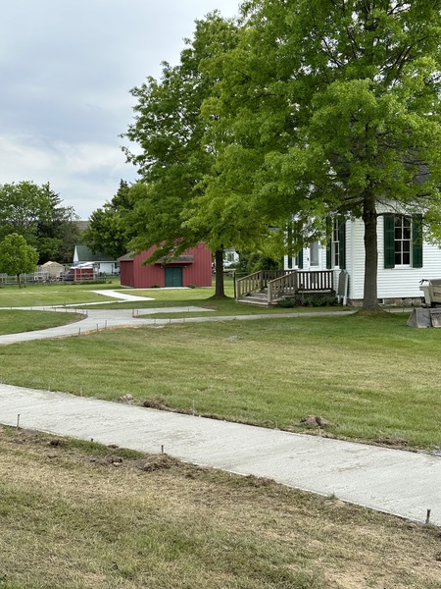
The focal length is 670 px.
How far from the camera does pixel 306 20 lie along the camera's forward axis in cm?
1808

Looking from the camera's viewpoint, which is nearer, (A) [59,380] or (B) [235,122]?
(A) [59,380]

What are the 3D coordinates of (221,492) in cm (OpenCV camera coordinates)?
(1, 147, 501)

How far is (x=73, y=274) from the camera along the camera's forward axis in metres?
74.4

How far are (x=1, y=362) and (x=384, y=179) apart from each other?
11.5 meters

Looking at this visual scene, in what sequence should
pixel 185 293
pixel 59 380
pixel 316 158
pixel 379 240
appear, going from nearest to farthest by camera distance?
pixel 59 380
pixel 316 158
pixel 379 240
pixel 185 293

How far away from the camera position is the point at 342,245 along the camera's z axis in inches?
1022

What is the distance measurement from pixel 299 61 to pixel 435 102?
13.0 ft

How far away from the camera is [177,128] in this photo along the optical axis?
98.9ft

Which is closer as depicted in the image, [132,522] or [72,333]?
[132,522]

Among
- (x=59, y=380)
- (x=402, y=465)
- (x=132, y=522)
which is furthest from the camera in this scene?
(x=59, y=380)

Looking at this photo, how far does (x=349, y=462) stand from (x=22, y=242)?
59886mm

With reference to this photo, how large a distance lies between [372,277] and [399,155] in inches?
160

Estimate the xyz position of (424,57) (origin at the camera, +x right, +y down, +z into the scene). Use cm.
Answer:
(504, -584, 1656)

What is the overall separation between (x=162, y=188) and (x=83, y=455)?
24744 mm

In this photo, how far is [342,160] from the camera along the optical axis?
18578mm

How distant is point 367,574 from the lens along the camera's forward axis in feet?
11.8

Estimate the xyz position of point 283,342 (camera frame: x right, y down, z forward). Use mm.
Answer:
(1445, 1086, 15352)

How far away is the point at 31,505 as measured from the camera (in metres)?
4.70

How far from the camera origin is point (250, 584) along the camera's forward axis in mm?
3473

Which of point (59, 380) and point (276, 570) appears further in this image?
point (59, 380)

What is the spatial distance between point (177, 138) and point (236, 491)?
26.7m

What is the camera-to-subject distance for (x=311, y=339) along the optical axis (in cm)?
1594
